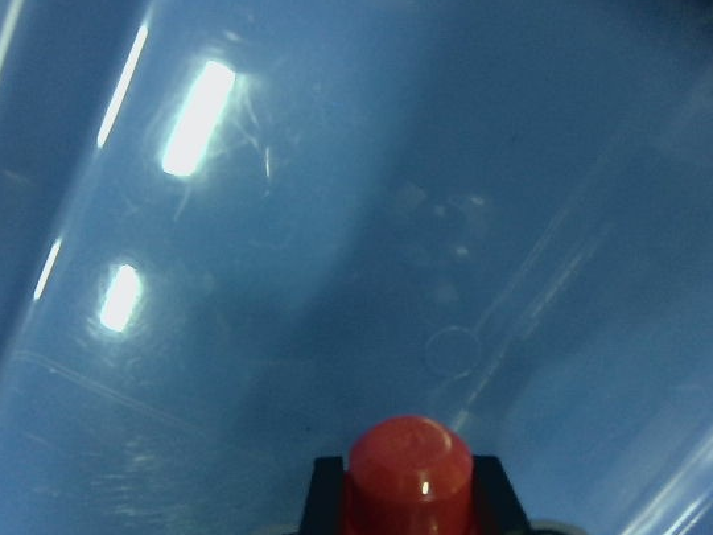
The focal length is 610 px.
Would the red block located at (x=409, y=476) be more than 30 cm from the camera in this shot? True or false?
false

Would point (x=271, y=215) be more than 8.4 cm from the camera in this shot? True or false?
true

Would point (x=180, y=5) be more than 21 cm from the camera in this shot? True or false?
false

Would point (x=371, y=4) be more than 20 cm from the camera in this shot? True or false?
false

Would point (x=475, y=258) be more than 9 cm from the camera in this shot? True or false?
true

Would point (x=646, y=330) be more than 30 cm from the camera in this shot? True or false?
false

